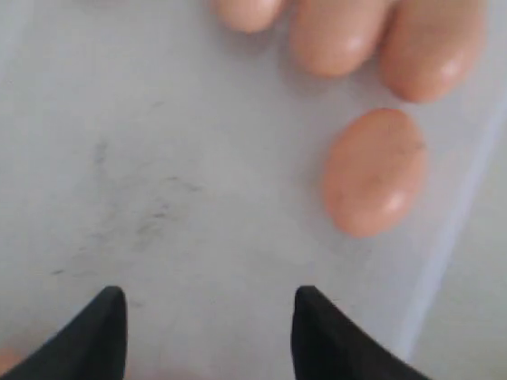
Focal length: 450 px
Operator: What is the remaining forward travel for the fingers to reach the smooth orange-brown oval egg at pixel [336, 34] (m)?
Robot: 0.096 m.
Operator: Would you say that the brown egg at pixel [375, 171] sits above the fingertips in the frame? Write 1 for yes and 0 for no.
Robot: 1.
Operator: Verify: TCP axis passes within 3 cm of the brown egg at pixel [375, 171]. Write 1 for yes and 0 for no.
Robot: 0
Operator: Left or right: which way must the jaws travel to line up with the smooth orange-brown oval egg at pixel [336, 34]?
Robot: Right.
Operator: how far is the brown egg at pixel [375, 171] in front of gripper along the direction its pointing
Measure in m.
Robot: 0.075 m.
